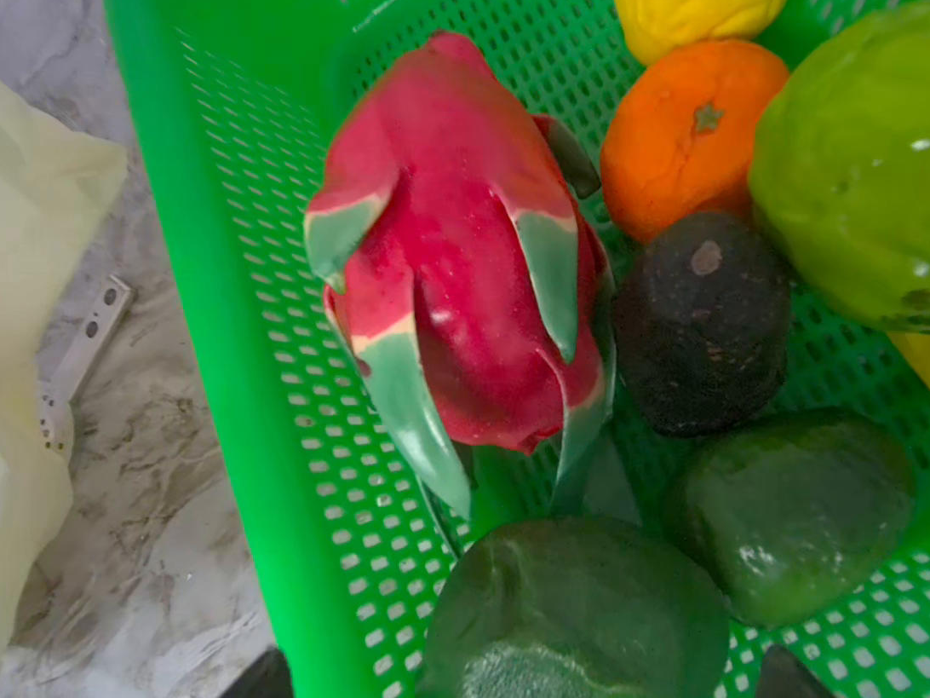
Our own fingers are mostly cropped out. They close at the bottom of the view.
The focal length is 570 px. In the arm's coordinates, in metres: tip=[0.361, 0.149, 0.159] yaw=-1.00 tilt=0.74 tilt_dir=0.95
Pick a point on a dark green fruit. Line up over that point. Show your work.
Dark green fruit: at (579, 628)
Where the gripper would land: (580, 616)
Error right in the picture ≈ 0.000 m
Error up in the picture ≈ -0.002 m
Picture right, in the arm's axes = (cos(yaw), sin(yaw)) = (cos(-1.00), sin(-1.00)) = (0.540, -0.841)
Picture up, in the arm's axes = (-sin(yaw), cos(yaw)) = (0.841, 0.540)
Move = error right × picture right + error up × picture up = 0.000 × (0.540, -0.841) + (-0.002) × (0.841, 0.540) = (-0.002, -0.001) m
Target = tip + move = (0.361, 0.149) + (-0.002, -0.001) = (0.359, 0.148) m
Length of the move = √((-0.002)² + (-0.001)²) = 0.002 m
Lined up before moving (within 0.02 m)? 0.002 < 0.02, so yes
